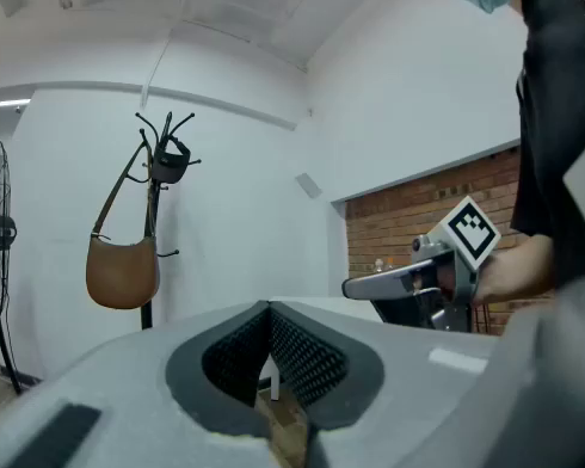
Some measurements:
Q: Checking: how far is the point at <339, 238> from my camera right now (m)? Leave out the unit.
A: 1.443
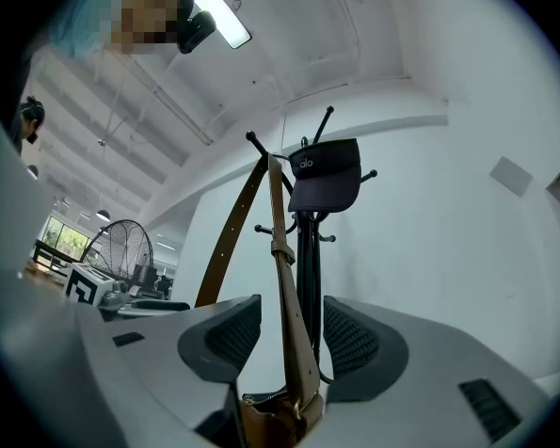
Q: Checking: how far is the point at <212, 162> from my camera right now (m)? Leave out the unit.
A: 1.761
